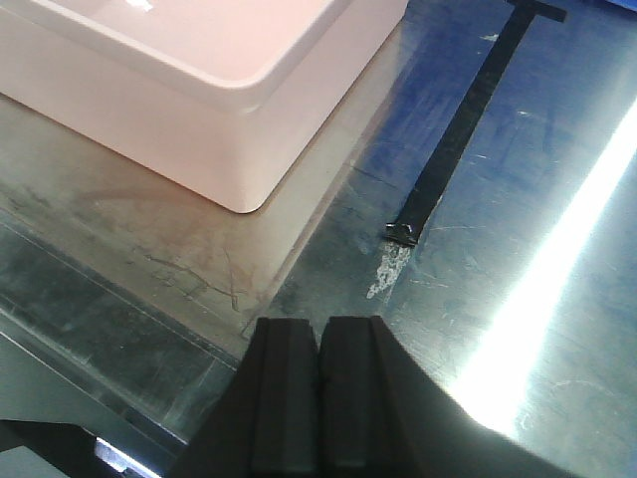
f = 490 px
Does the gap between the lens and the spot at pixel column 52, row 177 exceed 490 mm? Nope
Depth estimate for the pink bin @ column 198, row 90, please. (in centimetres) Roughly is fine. The depth is 18 cm.
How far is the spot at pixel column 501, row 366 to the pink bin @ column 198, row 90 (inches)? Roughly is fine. Around 7 in.
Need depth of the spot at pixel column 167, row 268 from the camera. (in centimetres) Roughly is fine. About 24 cm from the camera.
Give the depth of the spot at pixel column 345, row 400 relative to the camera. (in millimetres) 81 mm or so.
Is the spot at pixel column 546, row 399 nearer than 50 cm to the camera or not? Yep
